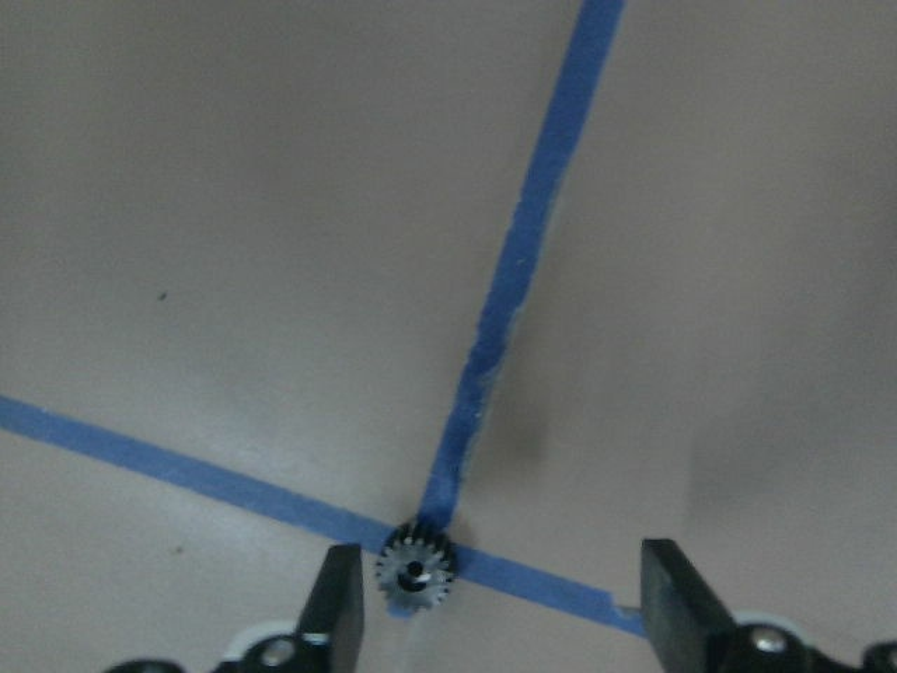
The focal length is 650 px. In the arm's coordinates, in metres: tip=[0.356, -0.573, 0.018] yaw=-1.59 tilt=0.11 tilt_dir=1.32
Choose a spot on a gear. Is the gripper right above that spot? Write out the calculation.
Gear: pixel (415, 564)
Going straight down, the gripper lands at: (502, 532)
Gap right in the image ≈ -0.025 m
Gap up in the image ≈ -0.009 m
Image right, in the arm's axes = (cos(yaw), sin(yaw)) = (cos(-1.59), sin(-1.59)) = (-0.019, -1.000)
Image up, in the arm's axes = (-sin(yaw), cos(yaw)) = (1.000, -0.019)
Move = gap right × image right + gap up × image up = -0.025 × (-0.019, -1.000) + (-0.009) × (1.000, -0.019) = (-0.009, 0.025) m
Target = tip + move = (0.356, -0.573) + (-0.009, 0.025) = (0.347, -0.548) m
Length of the move = √((-0.009)² + 0.025²) = 0.027 m
Lined up (within 0.02 m)? 0.027 ≥ 0.02, so no
